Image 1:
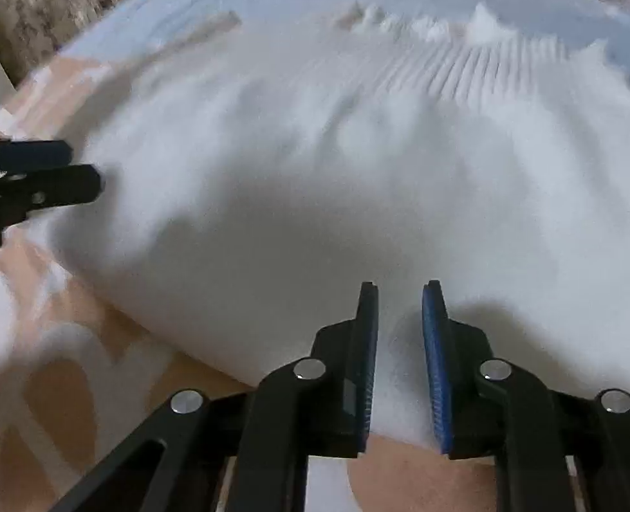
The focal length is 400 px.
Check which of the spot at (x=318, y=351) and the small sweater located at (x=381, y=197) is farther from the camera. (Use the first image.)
small sweater located at (x=381, y=197)
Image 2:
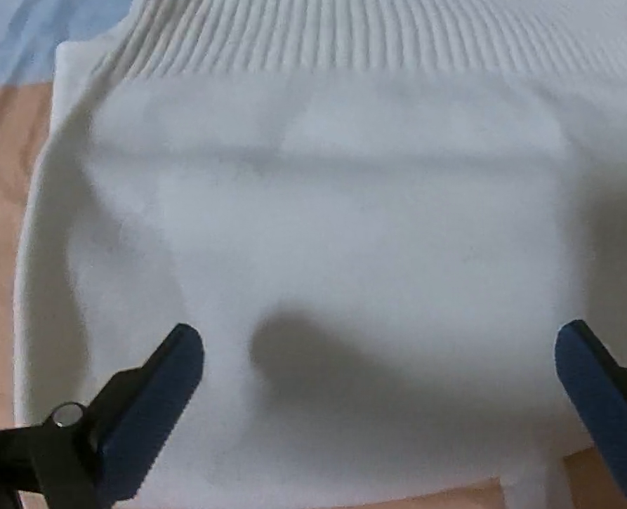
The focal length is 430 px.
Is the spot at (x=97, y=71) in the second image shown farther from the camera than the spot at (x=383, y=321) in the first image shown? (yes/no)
yes
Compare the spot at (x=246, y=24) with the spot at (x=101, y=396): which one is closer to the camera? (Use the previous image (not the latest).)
spot at (x=101, y=396)
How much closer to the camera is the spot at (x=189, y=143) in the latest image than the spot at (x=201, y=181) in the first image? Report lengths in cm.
3.5
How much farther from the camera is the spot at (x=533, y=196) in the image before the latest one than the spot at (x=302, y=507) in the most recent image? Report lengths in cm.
2.4
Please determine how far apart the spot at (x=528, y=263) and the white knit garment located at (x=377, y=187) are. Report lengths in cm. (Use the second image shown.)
6.2
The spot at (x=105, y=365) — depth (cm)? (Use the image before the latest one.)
16.8
